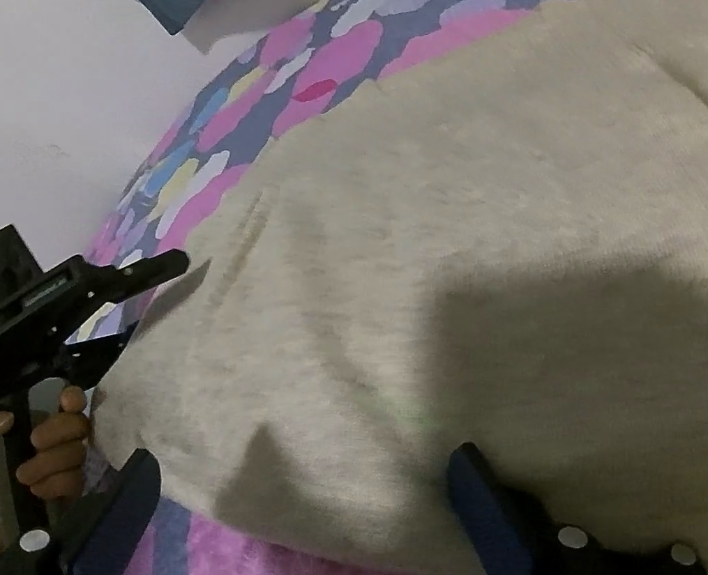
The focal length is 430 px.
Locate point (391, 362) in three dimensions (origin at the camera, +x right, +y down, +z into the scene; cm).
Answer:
(1.2, 2.3, 13.4)

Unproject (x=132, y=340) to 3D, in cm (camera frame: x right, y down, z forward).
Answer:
(-14.9, 3.3, 26.1)

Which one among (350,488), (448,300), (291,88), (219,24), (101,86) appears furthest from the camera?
(101,86)

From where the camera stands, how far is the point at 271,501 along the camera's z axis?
12.3cm

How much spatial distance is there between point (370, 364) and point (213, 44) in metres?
0.753

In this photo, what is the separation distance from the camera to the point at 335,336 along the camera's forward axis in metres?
0.155

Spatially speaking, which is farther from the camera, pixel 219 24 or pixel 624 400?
pixel 219 24

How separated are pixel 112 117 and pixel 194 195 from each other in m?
0.647

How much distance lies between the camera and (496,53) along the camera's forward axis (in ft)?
0.694

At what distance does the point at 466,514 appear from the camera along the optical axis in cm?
8.6

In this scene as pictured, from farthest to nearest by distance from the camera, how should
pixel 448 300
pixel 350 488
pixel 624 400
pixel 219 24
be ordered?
1. pixel 219 24
2. pixel 448 300
3. pixel 350 488
4. pixel 624 400

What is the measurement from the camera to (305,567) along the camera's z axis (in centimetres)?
10.6

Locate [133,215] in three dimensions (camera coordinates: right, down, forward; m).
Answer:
(-0.327, -0.118, 0.581)

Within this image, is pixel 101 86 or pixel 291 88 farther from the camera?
pixel 101 86

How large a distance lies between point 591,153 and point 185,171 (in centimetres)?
49.2

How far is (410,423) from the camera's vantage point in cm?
11.5

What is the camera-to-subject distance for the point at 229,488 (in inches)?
5.46

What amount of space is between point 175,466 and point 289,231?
12.9 cm

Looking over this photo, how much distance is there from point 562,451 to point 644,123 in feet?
0.384

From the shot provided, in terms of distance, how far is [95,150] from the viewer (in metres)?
0.915

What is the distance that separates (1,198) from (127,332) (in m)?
0.910

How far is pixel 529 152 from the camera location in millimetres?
150

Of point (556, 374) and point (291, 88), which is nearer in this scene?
point (556, 374)
